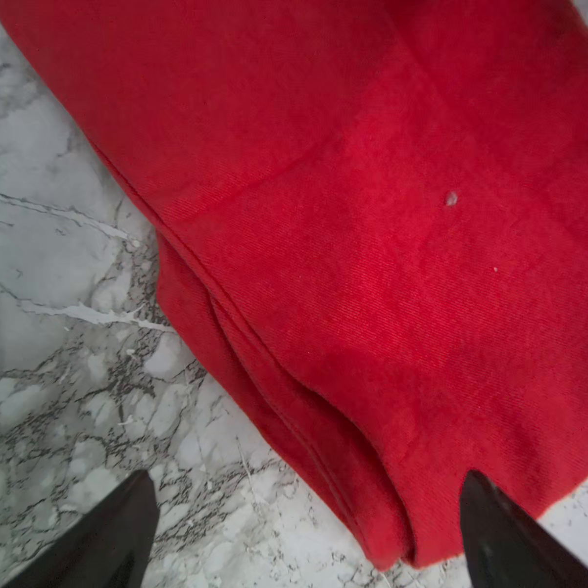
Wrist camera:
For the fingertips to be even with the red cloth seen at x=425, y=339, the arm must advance 7.8 centimeters.
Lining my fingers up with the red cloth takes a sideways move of 6.4 centimeters to the right.
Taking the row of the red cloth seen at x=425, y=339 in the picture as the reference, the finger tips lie below it.
